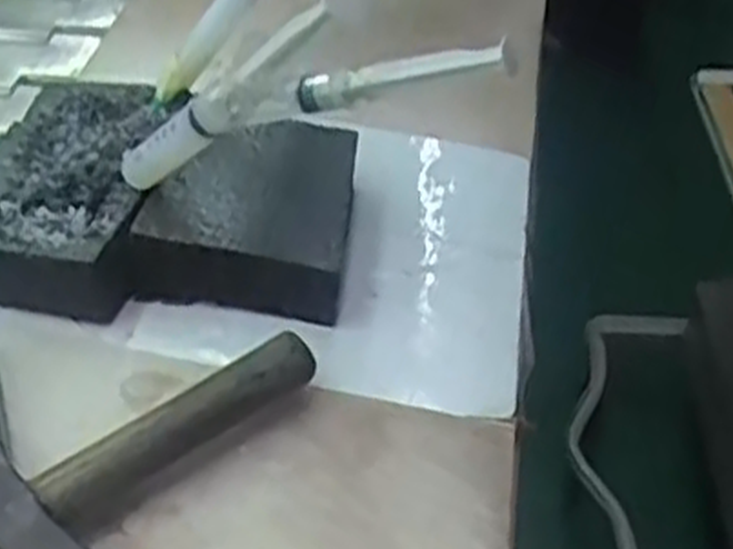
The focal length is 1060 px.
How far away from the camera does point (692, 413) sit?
120.1 cm

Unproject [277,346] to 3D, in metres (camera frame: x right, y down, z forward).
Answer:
(-0.033, 0.027, 0.391)

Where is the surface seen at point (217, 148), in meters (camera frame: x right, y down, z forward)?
(-0.068, -0.057, 0.480)

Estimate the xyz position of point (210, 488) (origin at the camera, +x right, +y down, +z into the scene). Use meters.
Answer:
(-0.056, 0.076, 0.379)

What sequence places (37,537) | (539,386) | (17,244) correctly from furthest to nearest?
(539,386), (17,244), (37,537)

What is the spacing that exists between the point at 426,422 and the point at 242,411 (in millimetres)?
68

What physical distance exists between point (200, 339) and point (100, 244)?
55 mm

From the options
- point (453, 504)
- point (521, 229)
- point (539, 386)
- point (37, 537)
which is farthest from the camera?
point (539, 386)

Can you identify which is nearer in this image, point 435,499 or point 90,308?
point 435,499

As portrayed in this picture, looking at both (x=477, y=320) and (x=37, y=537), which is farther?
(x=477, y=320)

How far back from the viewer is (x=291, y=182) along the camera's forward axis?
466 millimetres

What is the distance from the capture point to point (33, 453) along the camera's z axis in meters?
0.392

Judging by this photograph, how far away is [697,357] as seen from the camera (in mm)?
1129

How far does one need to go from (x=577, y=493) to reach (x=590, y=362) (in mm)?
216

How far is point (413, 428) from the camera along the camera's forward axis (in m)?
0.394

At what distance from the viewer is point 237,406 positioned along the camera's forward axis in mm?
381

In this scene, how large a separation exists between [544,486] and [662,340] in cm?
25.8

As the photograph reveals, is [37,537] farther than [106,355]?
No

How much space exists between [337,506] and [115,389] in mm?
102

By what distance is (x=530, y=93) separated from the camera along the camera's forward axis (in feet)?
1.851

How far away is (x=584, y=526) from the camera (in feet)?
3.652

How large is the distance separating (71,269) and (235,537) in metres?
0.130

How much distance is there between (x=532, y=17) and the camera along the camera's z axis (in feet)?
2.097
